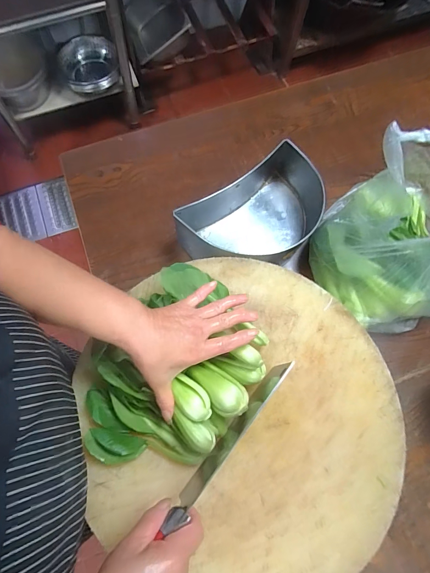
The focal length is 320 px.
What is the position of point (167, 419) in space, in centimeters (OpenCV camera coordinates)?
(-5.7, 15.0, 35.7)

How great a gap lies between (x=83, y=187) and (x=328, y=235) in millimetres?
435

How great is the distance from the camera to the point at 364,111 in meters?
0.690

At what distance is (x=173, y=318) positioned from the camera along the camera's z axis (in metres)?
0.351

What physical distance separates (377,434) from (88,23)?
1.623m

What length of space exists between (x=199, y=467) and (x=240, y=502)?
60 mm

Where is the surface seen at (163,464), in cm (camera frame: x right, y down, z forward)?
(-6.5, 21.3, 38.0)

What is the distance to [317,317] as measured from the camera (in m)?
0.452

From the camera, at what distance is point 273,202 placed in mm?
589

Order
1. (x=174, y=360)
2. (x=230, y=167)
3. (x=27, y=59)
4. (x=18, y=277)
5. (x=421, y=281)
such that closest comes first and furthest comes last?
(x=18, y=277) < (x=174, y=360) < (x=421, y=281) < (x=230, y=167) < (x=27, y=59)

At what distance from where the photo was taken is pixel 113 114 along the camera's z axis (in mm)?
1368

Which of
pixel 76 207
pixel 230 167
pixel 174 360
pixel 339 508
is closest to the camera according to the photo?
pixel 174 360

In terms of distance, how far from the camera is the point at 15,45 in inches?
44.10

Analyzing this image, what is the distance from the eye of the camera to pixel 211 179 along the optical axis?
0.623 metres

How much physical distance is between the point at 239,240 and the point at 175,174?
19.0cm

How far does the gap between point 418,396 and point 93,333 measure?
1.572 ft

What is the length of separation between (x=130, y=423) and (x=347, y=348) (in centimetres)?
29.1

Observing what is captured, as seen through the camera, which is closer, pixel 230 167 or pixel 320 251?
pixel 320 251

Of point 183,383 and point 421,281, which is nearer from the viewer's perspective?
point 183,383

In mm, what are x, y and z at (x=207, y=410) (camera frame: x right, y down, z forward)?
(-12, 136, 353)

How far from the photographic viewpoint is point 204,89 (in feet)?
4.983

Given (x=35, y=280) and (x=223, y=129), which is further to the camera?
(x=223, y=129)

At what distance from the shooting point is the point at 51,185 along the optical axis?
1.355 m
